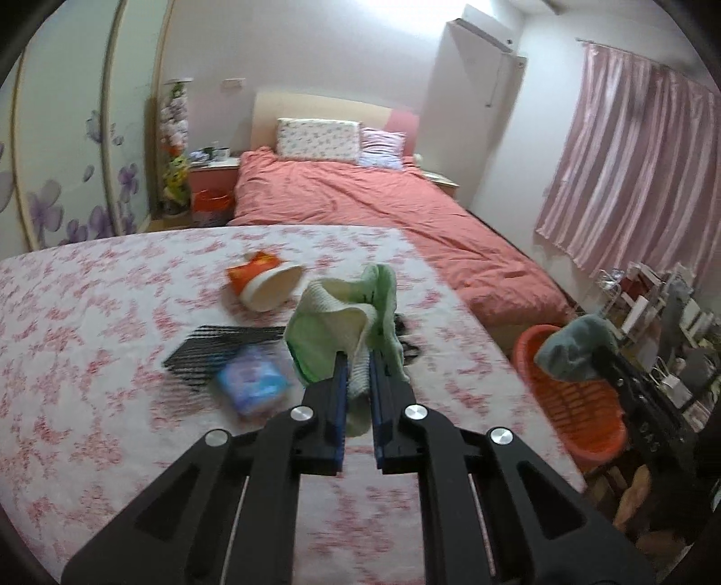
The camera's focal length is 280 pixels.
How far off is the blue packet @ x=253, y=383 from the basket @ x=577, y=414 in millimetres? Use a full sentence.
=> The direct distance between the basket @ x=577, y=414 and the blue packet @ x=253, y=383 works out to 576mm.
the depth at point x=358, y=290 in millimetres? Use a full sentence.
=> In this image, the depth of point x=358, y=290 is roughly 144mm.
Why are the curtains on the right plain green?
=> They are striped in pinkish tones, not plain green.
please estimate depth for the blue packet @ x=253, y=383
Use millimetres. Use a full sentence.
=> The z-distance from the camera to the blue packet @ x=253, y=383 is 217mm.
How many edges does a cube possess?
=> A cube possesses twelve edges.
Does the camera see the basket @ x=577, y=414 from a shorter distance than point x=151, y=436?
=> No.
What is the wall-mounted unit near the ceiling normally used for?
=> It is an air conditioner, which is normally used to cool the air in a room.
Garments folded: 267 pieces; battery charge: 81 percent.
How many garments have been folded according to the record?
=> The record states that 267 pieces have been folded.
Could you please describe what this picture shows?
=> A dark two-fingered gripper holds a pale green cloth above a table with a patterned cover and several small items, with a bed and a curtained window in the bedroom beyond.
